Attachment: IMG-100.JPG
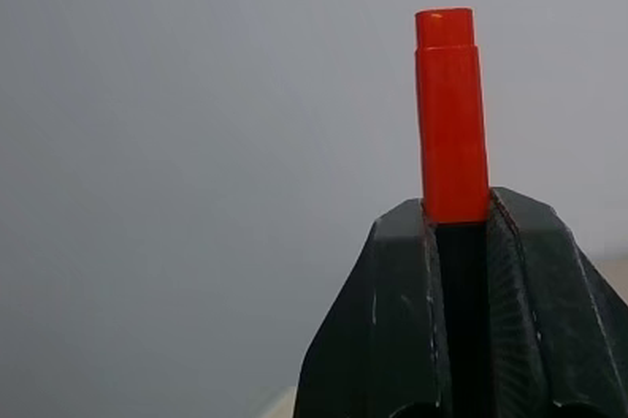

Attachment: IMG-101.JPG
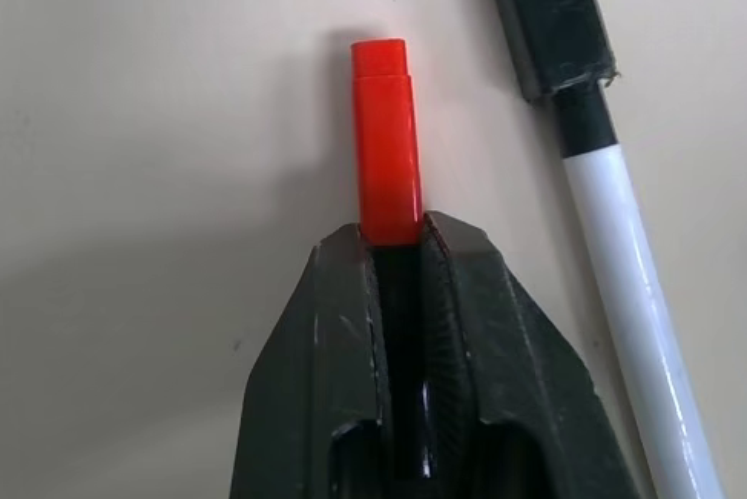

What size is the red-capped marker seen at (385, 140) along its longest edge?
34 mm
